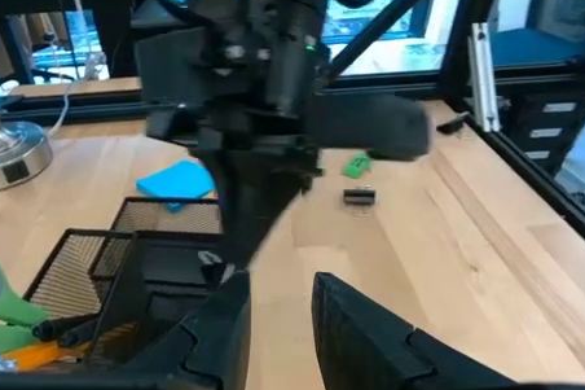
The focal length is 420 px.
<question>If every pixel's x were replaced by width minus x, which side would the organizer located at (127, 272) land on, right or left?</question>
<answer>Right</answer>
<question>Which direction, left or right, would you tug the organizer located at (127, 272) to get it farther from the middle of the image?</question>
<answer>Left</answer>
